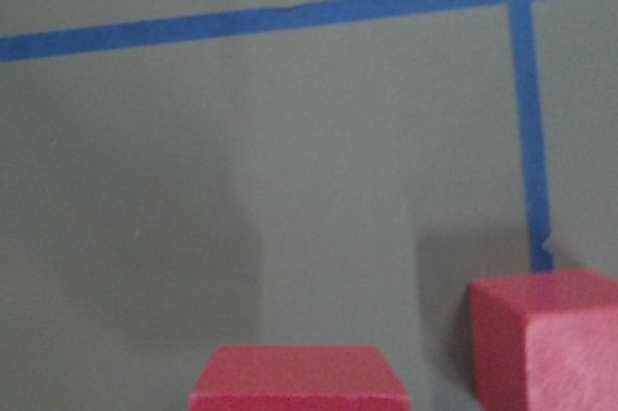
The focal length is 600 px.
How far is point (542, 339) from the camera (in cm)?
20.1
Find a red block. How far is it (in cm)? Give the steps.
Position in the image: (264, 400)
Endpoints: (190, 401), (407, 401)
Apparent size = 407 − 190 = 217 px
Actual size ≈ 4.9 cm
Distance = focal length × actual size / apparent size = 600 × 4.9 / 217 = 13.5 cm
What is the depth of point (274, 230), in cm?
25.2
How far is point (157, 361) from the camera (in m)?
0.251
